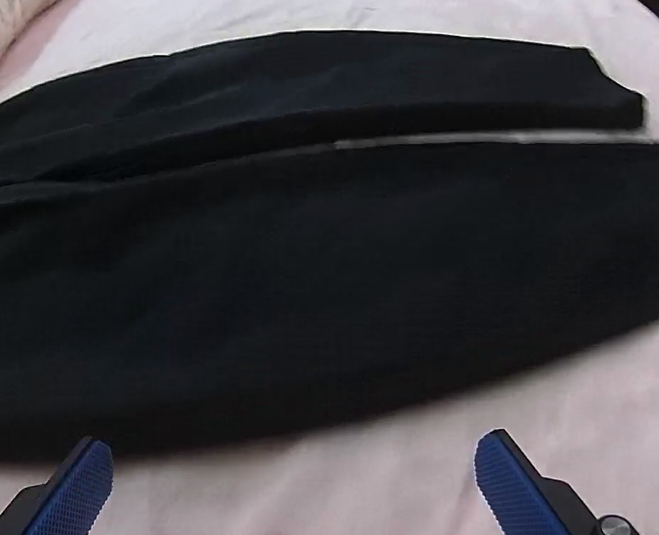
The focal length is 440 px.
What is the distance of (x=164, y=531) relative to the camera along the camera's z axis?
15.9cm

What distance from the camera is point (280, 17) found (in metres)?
0.488

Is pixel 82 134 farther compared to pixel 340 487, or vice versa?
pixel 82 134

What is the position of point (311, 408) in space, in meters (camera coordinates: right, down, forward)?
(-0.007, 0.062, 0.188)

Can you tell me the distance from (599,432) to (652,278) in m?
0.110

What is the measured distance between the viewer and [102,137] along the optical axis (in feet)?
0.972

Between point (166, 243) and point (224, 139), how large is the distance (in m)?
0.084

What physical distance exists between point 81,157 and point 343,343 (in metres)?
0.238

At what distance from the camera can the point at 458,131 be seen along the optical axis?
0.307 m

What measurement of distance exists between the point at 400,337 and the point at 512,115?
0.701ft

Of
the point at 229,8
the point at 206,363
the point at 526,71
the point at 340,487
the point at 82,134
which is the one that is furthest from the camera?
the point at 229,8

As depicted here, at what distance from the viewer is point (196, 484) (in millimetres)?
173

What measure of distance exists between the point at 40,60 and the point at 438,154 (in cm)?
62.3

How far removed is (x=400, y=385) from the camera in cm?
19.2

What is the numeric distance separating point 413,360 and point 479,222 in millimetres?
98

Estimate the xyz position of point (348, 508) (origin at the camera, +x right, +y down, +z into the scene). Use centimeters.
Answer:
(0.9, 9.9, 16.4)

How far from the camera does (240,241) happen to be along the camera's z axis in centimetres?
24.8

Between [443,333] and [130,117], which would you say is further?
[130,117]

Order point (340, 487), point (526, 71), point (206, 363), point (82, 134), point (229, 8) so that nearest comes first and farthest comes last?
1. point (340, 487)
2. point (206, 363)
3. point (82, 134)
4. point (526, 71)
5. point (229, 8)

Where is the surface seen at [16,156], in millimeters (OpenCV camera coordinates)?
(-251, -98, 286)

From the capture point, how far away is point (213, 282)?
0.762 ft

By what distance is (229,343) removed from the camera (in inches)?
8.21
